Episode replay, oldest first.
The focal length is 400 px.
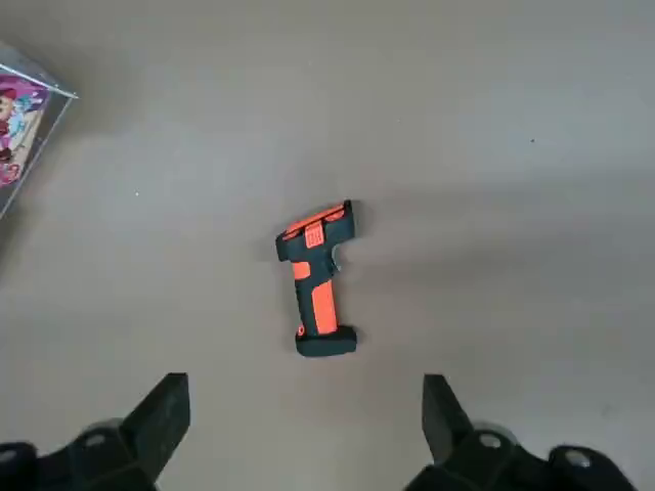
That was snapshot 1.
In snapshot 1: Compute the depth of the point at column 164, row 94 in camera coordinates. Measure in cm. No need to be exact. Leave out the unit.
49
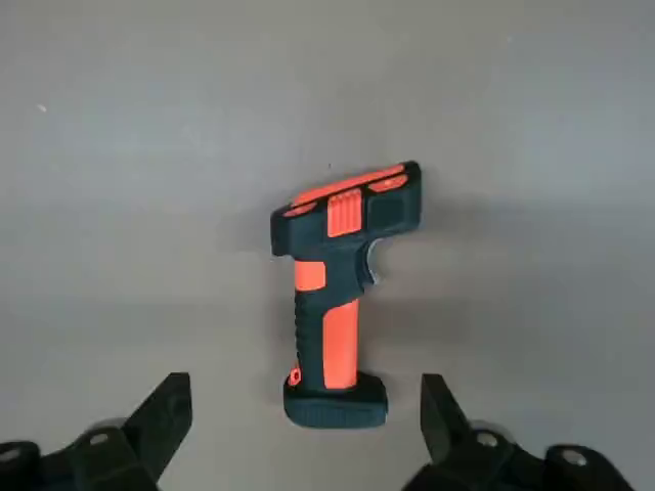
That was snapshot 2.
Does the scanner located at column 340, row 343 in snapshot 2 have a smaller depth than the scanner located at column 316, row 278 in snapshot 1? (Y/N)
Y.
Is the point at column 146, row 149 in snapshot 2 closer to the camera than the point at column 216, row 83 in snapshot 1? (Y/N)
Y.
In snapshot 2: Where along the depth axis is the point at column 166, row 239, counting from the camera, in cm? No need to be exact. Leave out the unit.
30
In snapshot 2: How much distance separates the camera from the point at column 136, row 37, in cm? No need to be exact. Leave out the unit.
28
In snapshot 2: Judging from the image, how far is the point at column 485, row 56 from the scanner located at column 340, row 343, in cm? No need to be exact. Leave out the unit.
22
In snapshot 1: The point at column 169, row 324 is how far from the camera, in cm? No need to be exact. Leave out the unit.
54
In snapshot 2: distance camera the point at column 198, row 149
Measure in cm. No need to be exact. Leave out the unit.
29
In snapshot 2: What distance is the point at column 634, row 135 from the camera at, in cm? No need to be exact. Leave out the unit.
28
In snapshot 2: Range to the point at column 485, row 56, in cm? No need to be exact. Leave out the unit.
28
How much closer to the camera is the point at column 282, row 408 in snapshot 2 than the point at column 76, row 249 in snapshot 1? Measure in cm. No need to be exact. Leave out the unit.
20
